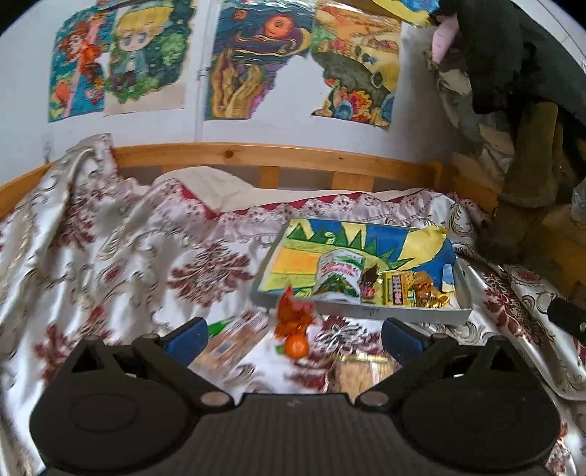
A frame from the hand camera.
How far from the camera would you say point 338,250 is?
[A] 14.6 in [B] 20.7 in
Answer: B
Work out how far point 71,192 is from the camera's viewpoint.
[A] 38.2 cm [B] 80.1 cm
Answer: A
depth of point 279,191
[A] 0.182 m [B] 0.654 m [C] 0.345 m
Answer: B
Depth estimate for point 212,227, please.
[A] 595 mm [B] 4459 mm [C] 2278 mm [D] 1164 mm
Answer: A
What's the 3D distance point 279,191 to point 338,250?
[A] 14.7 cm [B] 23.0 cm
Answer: B
